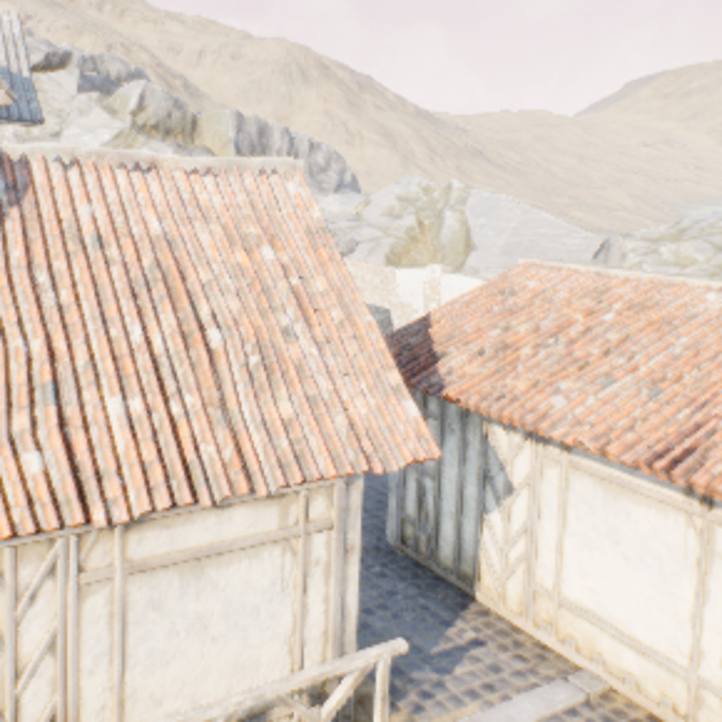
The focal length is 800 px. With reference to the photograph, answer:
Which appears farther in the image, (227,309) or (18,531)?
(227,309)

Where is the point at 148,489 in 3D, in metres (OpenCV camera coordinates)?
(-1.83, 1.05, 6.79)

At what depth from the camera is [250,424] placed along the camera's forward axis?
772 centimetres

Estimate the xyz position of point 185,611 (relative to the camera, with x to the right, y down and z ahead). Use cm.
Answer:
(-160, 217, 730)

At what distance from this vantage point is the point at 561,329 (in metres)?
11.7

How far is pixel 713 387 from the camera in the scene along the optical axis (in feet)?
30.7

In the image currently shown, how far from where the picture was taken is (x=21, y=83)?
679 inches

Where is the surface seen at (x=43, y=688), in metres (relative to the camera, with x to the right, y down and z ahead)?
(-2.62, 2.62, 6.66)

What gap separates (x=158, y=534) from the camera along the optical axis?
275 inches

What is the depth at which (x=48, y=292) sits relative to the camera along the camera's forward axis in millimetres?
7407

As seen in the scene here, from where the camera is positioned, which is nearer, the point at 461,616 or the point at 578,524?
the point at 578,524

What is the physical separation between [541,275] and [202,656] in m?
8.78

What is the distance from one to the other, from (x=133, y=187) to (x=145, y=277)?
1.31 m

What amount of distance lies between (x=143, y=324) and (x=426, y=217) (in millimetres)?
31452

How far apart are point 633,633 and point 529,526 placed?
1686mm

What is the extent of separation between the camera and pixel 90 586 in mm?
6710

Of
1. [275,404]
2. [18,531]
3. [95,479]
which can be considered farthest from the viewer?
[275,404]

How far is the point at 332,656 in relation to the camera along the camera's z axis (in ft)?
27.5

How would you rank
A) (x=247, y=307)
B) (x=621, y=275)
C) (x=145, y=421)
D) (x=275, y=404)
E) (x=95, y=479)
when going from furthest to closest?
(x=621, y=275), (x=247, y=307), (x=275, y=404), (x=145, y=421), (x=95, y=479)

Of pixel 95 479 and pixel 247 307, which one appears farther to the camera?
pixel 247 307

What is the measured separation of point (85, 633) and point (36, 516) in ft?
3.90

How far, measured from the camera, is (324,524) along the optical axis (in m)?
8.00

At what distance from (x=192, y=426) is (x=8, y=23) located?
15488mm
